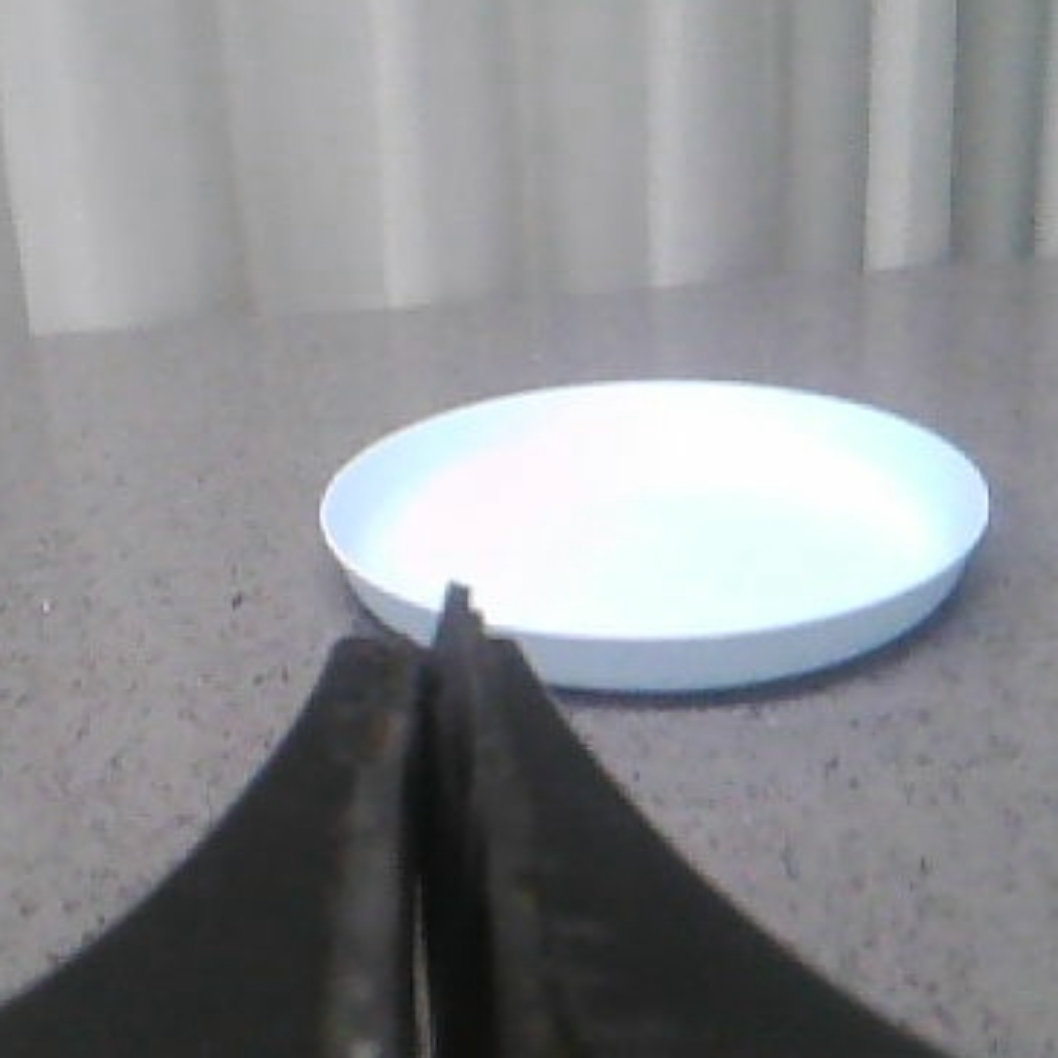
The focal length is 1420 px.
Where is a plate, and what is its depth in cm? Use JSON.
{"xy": [672, 536], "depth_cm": 42.4}
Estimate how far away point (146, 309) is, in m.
0.72
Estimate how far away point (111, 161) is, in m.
0.69
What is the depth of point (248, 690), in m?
0.35
